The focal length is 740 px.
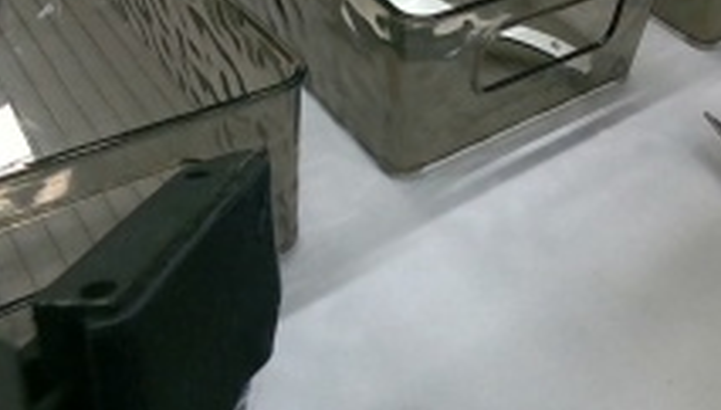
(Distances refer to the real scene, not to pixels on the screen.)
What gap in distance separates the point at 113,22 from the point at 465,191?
186 millimetres

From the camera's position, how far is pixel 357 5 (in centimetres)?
26.4

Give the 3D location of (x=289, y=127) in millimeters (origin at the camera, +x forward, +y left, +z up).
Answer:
(227, 21, 24)

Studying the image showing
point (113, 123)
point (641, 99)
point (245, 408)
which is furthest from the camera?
point (641, 99)

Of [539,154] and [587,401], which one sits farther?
[539,154]

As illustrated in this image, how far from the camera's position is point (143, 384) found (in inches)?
2.69

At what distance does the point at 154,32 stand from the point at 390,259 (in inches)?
5.83

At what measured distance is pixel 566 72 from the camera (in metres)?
0.315

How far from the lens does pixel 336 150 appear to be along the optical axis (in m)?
0.307

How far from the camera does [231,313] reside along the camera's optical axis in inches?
3.38

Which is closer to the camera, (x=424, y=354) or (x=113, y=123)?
(x=424, y=354)

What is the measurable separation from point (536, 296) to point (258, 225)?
18.6 cm

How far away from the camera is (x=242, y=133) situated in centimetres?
21.8

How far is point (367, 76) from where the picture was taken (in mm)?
279

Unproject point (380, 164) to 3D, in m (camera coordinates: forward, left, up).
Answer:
(0.300, -0.009, 0.017)

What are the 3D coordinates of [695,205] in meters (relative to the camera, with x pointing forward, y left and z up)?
(0.293, -0.142, -0.001)

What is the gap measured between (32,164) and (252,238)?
0.118 meters

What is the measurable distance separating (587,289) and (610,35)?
12.3 cm

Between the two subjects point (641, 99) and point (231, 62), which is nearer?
point (231, 62)

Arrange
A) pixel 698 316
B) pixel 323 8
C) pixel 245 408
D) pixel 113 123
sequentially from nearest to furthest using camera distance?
pixel 245 408 < pixel 698 316 < pixel 323 8 < pixel 113 123

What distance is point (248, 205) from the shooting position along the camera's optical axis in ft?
0.294

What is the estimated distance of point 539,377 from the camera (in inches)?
9.35

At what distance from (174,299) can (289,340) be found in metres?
0.177
